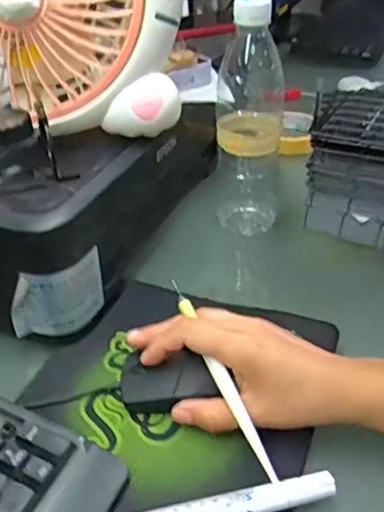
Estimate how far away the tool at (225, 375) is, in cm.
38.9
